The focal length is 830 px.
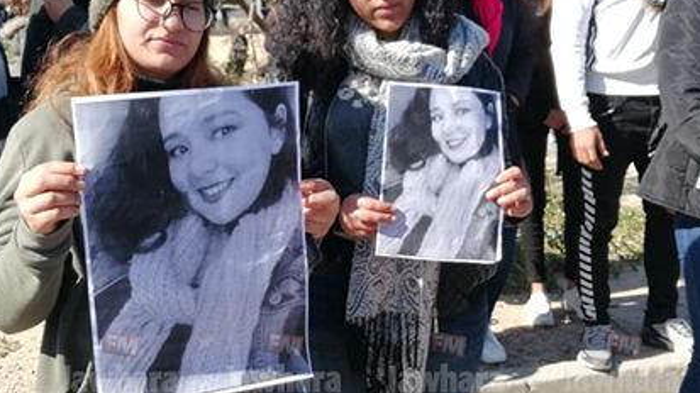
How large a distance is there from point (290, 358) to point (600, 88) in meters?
2.37

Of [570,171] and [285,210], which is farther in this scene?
[570,171]

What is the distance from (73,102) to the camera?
129 cm

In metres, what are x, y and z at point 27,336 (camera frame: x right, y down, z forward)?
(-1.67, 0.73, 4.22)

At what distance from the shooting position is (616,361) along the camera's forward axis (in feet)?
12.9

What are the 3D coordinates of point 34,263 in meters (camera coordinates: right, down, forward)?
(-0.54, 0.11, 1.39)

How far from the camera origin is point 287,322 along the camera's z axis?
5.29ft

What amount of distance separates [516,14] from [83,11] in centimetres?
176

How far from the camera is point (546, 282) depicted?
15.6ft

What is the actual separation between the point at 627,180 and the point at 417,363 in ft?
20.2

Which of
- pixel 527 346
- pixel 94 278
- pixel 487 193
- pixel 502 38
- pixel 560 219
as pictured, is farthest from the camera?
pixel 560 219

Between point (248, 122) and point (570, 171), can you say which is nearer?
point (248, 122)

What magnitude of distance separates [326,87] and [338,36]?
0.13 metres

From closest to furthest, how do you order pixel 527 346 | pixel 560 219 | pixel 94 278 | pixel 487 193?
pixel 94 278 < pixel 487 193 < pixel 527 346 < pixel 560 219

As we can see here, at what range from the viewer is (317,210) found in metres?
1.65

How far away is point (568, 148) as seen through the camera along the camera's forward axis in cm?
407

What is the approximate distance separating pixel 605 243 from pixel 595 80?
2.43 ft

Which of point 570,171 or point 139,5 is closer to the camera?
point 139,5

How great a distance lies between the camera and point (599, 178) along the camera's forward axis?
3638mm

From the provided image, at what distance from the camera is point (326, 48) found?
1976 millimetres

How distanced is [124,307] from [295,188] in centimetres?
38

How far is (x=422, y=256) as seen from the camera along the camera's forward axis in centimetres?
188

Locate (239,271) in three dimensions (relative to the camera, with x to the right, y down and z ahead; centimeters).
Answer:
(-20, 14, 152)
